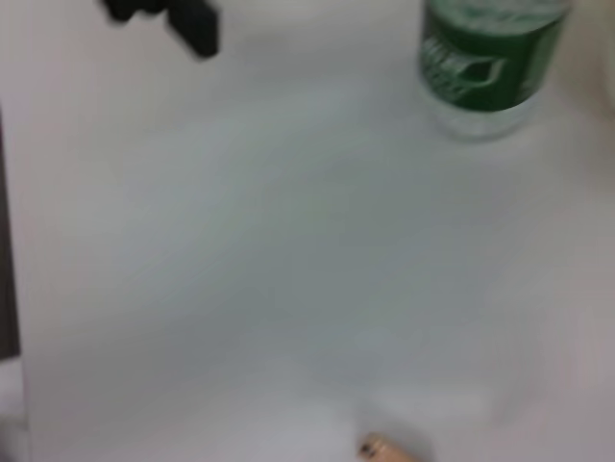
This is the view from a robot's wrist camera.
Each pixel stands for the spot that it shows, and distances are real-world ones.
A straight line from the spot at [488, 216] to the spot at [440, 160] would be 3.8 centimeters long.
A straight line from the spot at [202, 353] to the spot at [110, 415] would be 4.9 centimeters long.
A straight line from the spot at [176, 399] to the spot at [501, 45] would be 20.4 centimeters long.
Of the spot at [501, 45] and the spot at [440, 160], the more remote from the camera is the spot at [440, 160].
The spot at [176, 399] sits 26.7 centimeters from the camera.
